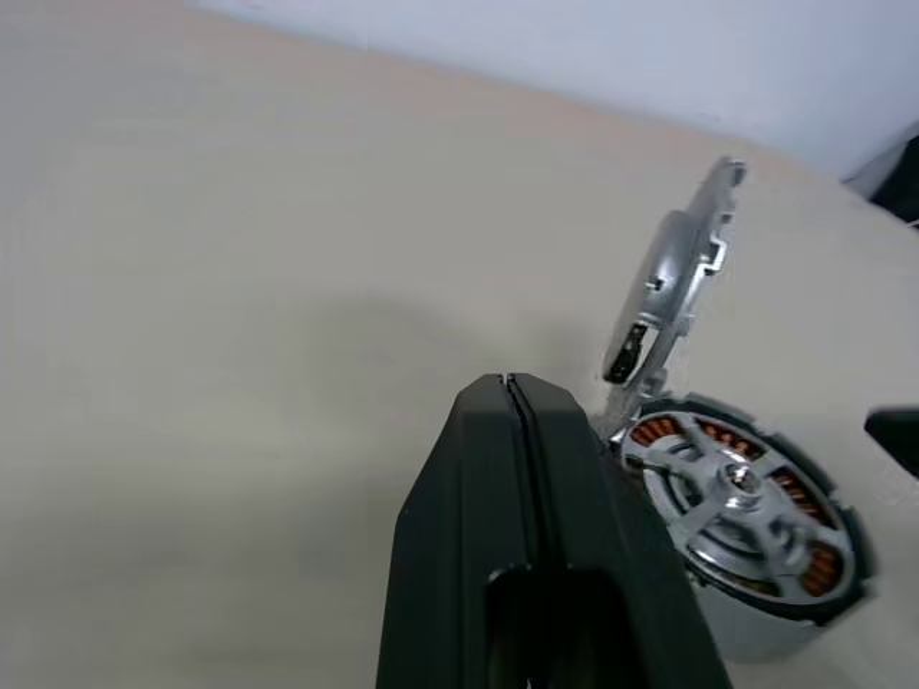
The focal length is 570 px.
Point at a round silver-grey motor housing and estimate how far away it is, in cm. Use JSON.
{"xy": [777, 556], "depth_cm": 17.0}
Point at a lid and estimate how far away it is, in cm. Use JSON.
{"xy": [684, 257], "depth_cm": 13.4}
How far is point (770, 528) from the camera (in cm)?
17.6
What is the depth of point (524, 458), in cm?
6.9
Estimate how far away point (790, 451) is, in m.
0.205
